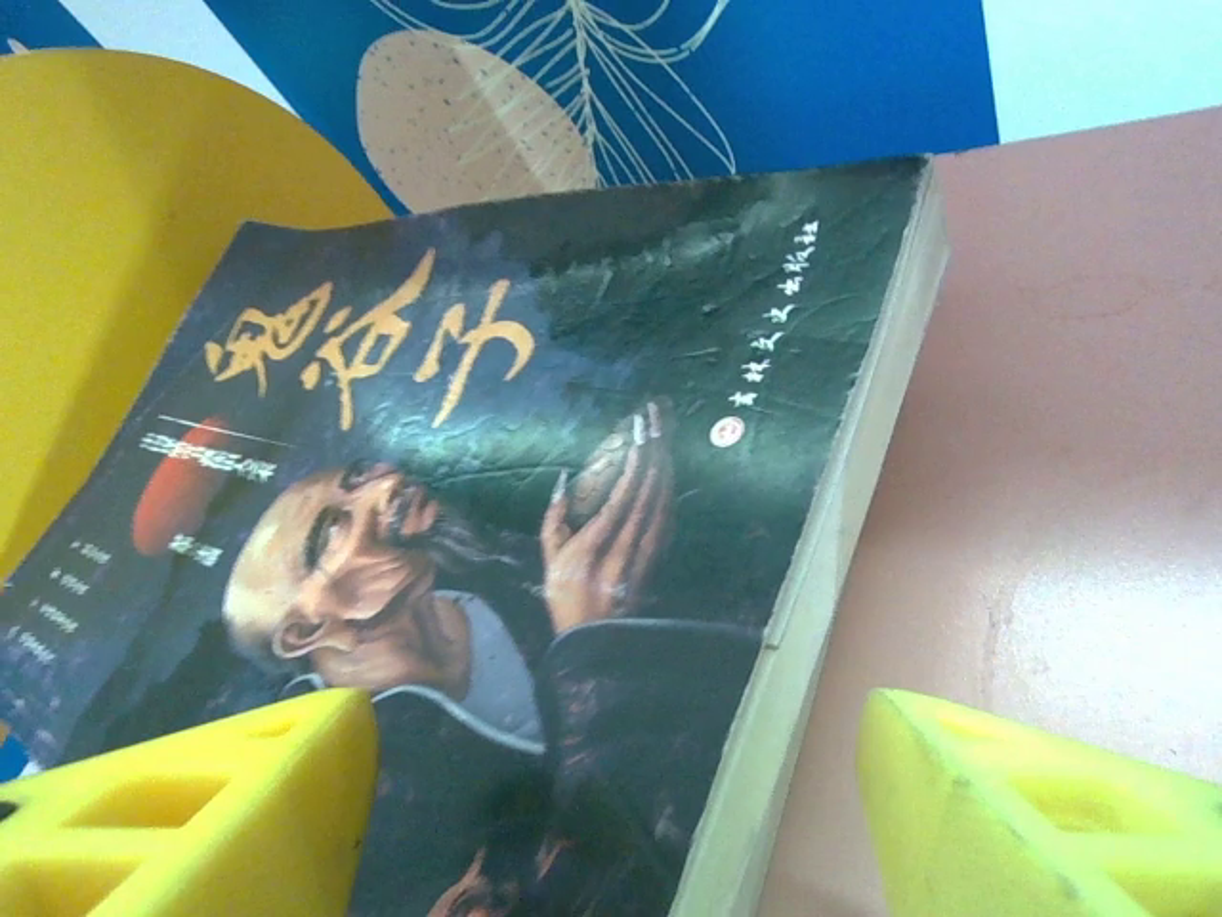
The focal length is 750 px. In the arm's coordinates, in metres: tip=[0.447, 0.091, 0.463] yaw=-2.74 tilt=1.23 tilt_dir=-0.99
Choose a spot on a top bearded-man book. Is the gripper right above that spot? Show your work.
Top bearded-man book: pixel (535, 478)
Spot straight below the gripper: (618, 726)
Gap right in the picture: about -0.011 m
Gap up in the picture: about 0.040 m
Picture right, in the arm's axes = (cos(yaw), sin(yaw)) = (cos(-2.74), sin(-2.74)) = (-0.920, -0.391)
Picture up, in the arm's axes = (-sin(yaw), cos(yaw)) = (0.391, -0.920)
Move = gap right * picture right + gap up * picture up = -0.011 * (-0.920, -0.391) + 0.040 * (0.391, -0.920) = (0.026, -0.032) m
New position = tip + move = (0.447, 0.091) + (0.026, -0.032) = (0.473, 0.059) m
Distance to move = sqrt(0.026^2 + (-0.032)^2) = 0.041 m
Lined up (within 0.02 m)? 0.041 >= 0.02, so no
